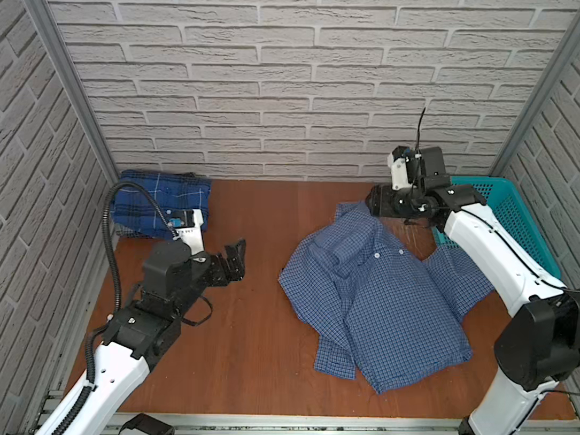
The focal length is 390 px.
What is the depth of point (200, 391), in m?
0.842
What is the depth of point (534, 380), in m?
0.495
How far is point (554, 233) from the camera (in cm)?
97.3
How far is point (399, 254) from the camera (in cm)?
101.4
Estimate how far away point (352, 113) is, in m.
1.073
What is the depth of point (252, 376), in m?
0.860
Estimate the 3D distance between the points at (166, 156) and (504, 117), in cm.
100.3
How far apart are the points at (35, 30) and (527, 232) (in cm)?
129.4
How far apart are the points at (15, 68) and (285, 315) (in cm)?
79.1
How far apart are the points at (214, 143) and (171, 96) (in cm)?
18.5
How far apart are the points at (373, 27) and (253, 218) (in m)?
0.606
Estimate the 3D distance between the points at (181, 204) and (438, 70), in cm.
76.9
